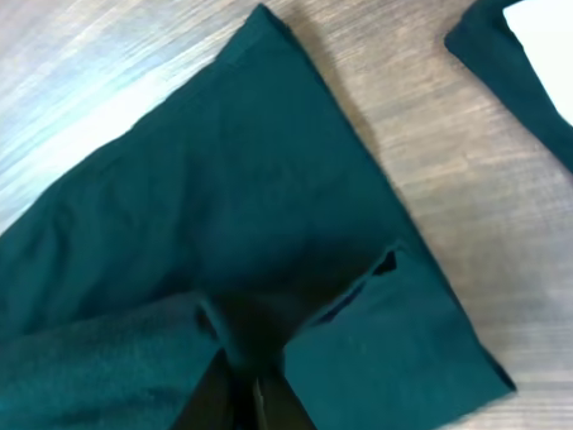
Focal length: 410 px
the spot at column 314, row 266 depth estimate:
28.1 cm
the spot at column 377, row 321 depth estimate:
26.6 cm
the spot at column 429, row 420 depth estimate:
26.4 cm
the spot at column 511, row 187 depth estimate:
24.0 cm
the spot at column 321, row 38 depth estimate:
26.5 cm
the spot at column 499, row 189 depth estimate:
24.2 cm
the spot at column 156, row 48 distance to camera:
31.1 cm
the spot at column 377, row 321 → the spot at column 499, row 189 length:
10.5 cm
